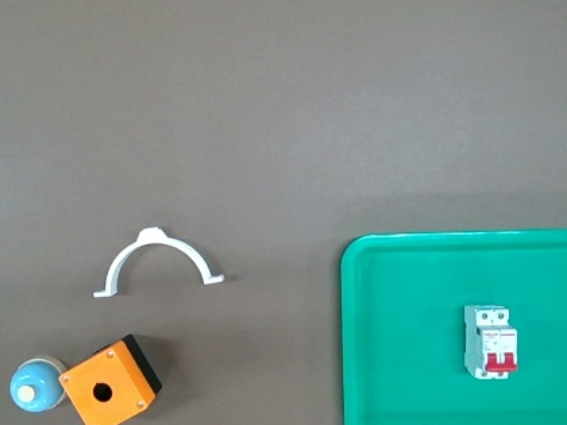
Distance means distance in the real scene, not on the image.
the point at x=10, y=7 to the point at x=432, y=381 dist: 654 millimeters.
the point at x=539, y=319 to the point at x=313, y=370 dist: 269 millimeters.
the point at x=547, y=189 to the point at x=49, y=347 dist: 614 millimeters.
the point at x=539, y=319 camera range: 592 millimeters.
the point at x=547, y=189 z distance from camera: 590 millimeters.
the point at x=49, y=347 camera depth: 623 millimeters.
